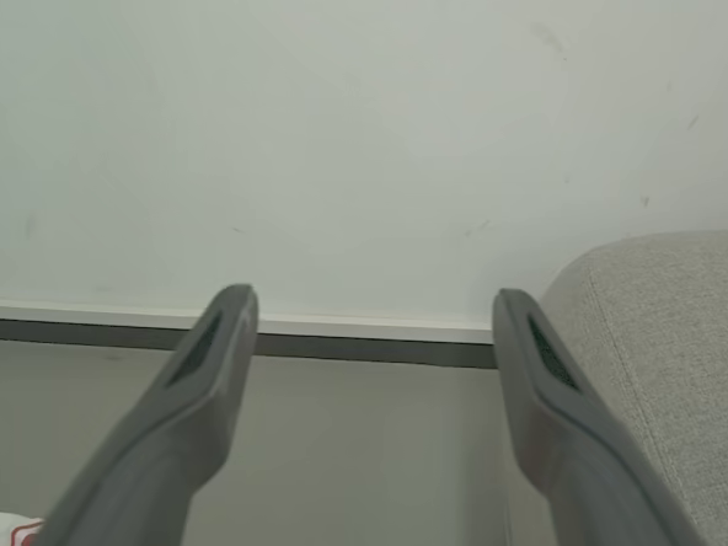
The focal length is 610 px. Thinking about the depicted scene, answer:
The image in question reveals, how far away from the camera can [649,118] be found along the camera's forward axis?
62.0 centimetres

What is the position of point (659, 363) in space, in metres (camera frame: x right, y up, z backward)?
(0.161, -0.050, -0.323)

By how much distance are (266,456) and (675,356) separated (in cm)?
50.9

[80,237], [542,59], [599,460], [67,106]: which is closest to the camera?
[599,460]

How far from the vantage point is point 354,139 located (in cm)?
67.4

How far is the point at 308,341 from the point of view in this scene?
0.831m

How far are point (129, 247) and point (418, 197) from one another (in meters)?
0.385

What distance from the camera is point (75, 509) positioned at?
0.068 meters

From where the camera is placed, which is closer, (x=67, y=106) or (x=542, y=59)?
(x=542, y=59)

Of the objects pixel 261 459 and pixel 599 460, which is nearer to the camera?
pixel 599 460

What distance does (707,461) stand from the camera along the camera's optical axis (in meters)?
0.266

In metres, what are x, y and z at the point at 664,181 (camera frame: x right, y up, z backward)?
(0.334, 0.103, -0.655)

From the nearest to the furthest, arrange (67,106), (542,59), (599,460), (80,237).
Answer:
(599,460), (542,59), (67,106), (80,237)

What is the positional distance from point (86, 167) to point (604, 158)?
0.609 meters

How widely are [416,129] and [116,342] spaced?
534 millimetres

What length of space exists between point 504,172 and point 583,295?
0.290 m

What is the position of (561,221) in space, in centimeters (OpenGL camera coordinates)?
(23.0, 6.0, -69.7)

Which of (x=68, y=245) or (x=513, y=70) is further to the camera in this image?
(x=68, y=245)

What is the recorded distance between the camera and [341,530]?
619 millimetres

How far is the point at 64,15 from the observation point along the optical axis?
0.639 meters

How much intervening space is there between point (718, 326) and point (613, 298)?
7.1cm

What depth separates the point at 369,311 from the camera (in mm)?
800

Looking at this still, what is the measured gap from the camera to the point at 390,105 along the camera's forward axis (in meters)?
0.648
